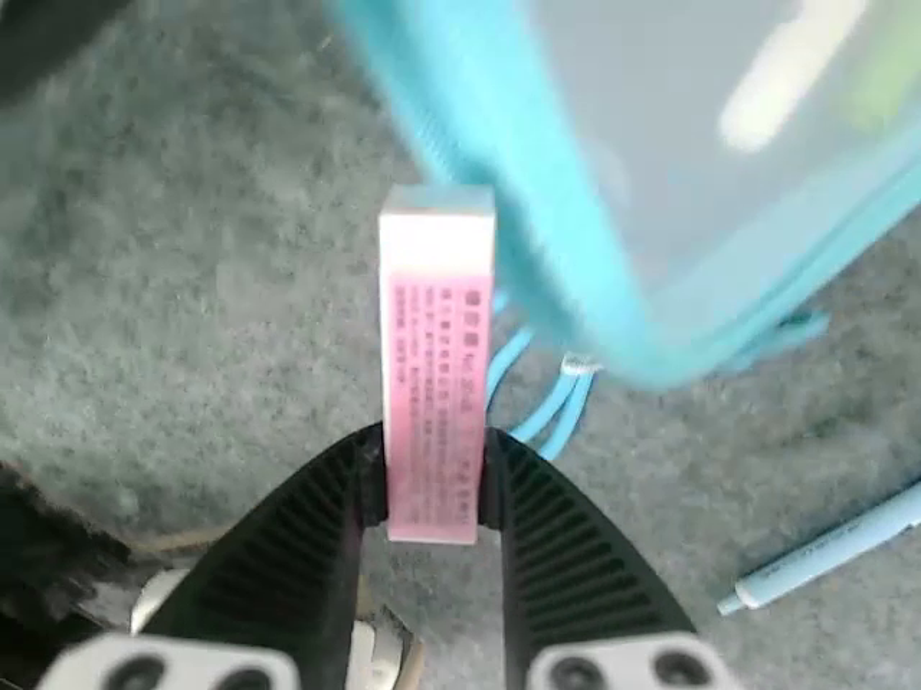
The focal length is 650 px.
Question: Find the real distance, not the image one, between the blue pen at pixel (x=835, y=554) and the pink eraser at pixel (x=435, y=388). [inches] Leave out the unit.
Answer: 7.3

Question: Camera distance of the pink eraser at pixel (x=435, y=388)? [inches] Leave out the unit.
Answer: 4.5

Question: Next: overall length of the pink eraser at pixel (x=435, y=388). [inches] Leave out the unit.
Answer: 2.7

